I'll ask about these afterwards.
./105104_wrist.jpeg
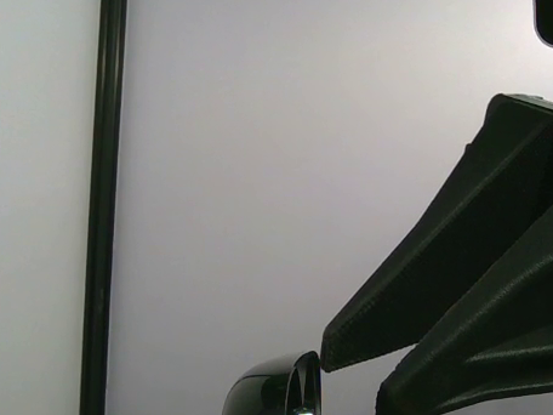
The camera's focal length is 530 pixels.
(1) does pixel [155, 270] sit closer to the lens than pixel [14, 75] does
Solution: no
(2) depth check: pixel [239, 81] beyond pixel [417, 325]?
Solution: yes
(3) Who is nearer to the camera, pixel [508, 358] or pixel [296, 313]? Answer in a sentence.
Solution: It looks like pixel [508, 358] is nearer.
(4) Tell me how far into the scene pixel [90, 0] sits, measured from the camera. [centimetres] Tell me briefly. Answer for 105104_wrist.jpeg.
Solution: 91.2 cm from the camera.
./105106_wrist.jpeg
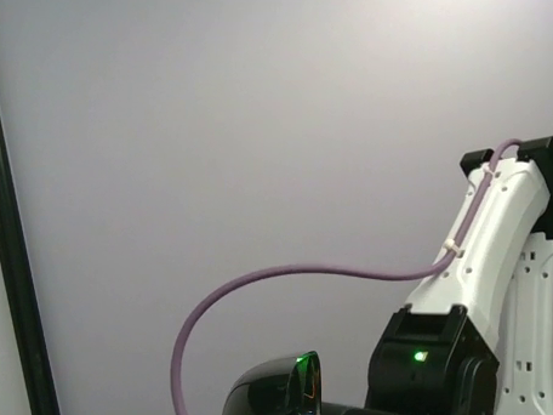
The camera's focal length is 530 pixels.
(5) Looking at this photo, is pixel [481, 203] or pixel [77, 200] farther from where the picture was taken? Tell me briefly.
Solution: Pixel [77, 200], by depth.
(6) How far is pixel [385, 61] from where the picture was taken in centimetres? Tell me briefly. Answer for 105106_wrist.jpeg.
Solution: Close to 78.0 cm.
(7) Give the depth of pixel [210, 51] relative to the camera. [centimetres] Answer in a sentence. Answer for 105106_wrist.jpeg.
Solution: The camera is 86.5 cm from pixel [210, 51].
